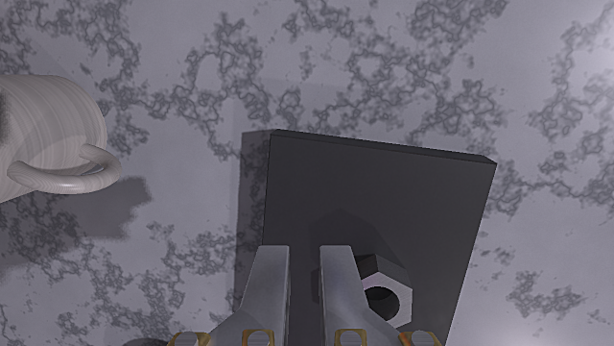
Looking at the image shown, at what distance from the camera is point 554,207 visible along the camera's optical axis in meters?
0.209

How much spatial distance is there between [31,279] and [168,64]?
0.223 meters

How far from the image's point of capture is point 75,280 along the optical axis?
27.1 cm

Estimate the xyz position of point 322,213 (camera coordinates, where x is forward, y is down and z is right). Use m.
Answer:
(0.205, 0.025, 0.010)

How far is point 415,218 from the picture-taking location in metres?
0.199

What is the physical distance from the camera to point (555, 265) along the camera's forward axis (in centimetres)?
22.0

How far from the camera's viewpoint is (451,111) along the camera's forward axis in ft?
0.658

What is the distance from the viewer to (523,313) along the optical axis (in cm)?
23.3

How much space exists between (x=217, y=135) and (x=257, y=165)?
0.034 m

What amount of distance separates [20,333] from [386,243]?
13.20 inches

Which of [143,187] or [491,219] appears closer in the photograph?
[491,219]

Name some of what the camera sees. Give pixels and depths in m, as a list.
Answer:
- mug [51, 137]: 0.188 m
- nut [392, 280]: 0.190 m
- box [373, 216]: 0.202 m

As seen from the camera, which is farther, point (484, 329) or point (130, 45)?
point (484, 329)

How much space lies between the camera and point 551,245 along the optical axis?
217 millimetres

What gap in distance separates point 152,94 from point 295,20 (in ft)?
0.349

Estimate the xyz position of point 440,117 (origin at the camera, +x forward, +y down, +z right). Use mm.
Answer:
(202, -34, 82)

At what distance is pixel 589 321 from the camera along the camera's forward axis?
0.228m
